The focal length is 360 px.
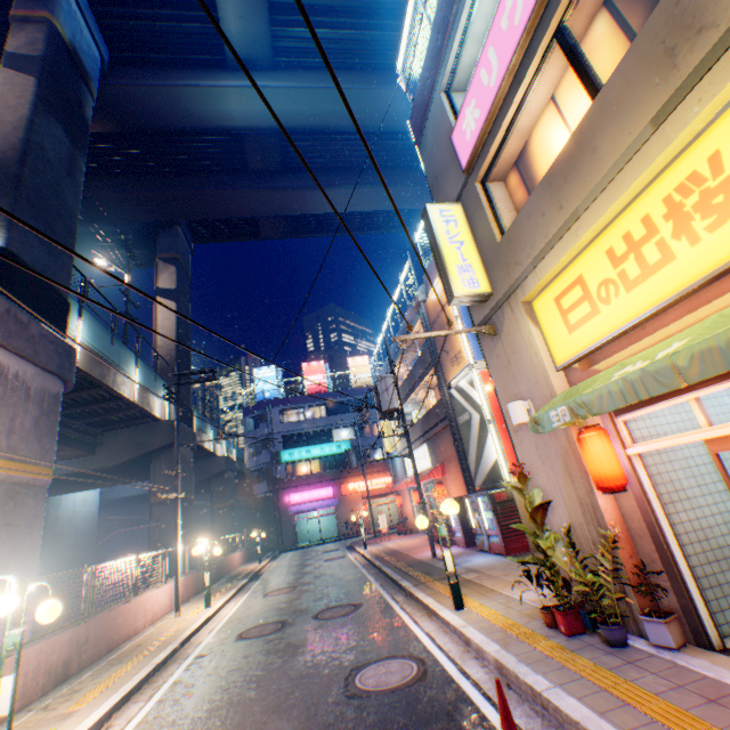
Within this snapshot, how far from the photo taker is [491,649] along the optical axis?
18.5ft

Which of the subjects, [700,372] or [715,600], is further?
[715,600]

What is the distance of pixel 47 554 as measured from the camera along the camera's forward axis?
2331cm

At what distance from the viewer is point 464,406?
15.4 metres

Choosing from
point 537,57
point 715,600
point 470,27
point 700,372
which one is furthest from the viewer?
point 470,27

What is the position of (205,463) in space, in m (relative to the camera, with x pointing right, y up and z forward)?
(-14.77, -9.16, 33.88)

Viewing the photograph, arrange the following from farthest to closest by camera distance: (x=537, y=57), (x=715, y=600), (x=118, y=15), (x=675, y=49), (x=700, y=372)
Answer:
(x=118, y=15) → (x=537, y=57) → (x=715, y=600) → (x=675, y=49) → (x=700, y=372)

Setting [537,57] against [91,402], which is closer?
[537,57]

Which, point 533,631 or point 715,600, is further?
point 533,631

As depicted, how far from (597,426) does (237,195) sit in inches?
1070

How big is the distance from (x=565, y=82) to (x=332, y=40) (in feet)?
64.5

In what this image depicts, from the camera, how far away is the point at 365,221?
1304 inches

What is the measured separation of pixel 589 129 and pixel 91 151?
2868 cm

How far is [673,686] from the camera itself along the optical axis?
13.0 feet

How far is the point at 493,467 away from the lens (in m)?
13.7

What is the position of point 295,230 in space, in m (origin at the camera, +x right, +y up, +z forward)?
(-6.18, 12.00, 32.69)

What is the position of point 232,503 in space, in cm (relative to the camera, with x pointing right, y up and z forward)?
(-1236, -1289, 3394)

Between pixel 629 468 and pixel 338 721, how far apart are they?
5.35 m

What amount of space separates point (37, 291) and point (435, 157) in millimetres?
12336

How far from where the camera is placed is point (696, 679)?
3.99 meters

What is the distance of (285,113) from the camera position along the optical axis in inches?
838

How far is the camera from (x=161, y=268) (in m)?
26.3

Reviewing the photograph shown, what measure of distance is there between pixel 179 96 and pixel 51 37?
246 inches
